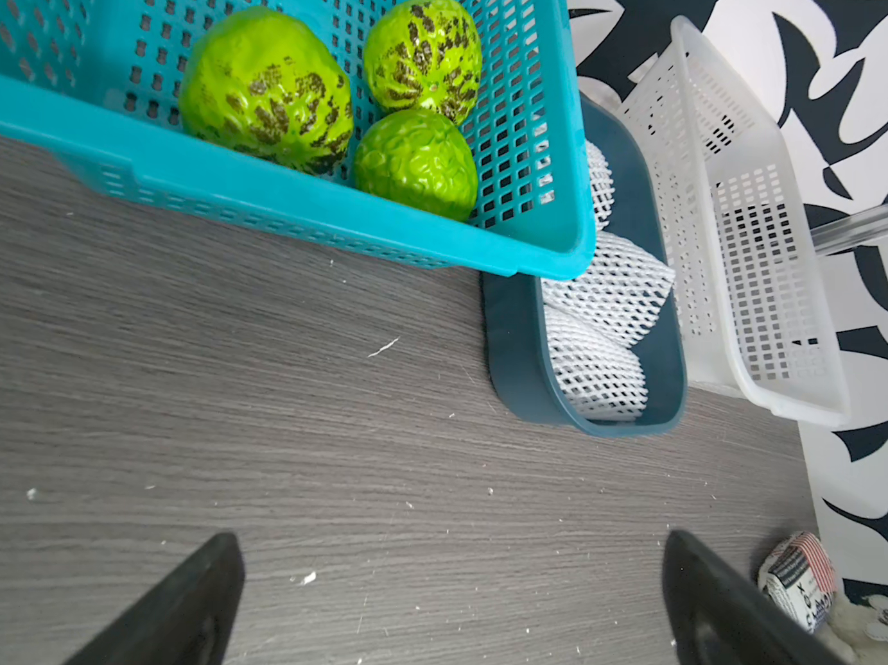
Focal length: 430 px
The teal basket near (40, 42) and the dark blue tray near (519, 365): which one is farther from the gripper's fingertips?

The teal basket

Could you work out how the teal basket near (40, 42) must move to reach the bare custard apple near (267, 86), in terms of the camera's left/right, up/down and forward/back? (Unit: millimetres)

Right: 76 millimetres, then down: 6 millimetres, then forward: 18 millimetres

